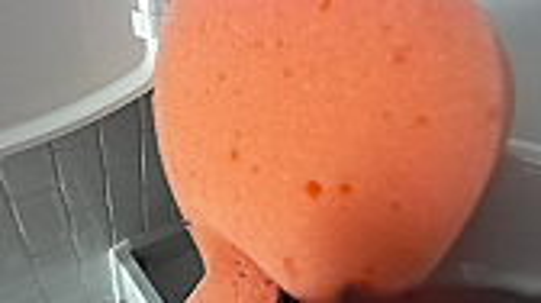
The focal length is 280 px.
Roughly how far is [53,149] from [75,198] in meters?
0.127

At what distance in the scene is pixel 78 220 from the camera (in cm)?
61.4

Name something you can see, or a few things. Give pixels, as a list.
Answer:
- toilet (69, 78)
- sponge (323, 146)

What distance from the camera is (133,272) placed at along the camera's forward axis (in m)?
0.676

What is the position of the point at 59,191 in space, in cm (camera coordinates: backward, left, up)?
(-55.1, 40.1, -7.4)

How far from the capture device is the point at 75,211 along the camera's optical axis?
0.597 metres

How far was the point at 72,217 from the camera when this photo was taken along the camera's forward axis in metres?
0.599

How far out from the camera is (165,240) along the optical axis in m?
0.796

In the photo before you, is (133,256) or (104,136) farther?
(133,256)

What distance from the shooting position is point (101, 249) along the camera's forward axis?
0.698 meters

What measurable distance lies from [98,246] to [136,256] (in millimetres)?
101

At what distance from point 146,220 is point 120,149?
248 mm

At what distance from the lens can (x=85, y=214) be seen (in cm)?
61.7

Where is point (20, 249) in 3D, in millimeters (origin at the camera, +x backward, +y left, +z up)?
(-555, 481, -190)

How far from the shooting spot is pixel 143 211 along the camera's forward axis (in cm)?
73.0

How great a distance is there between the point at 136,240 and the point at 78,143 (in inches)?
13.09

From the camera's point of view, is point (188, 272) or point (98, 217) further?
point (188, 272)
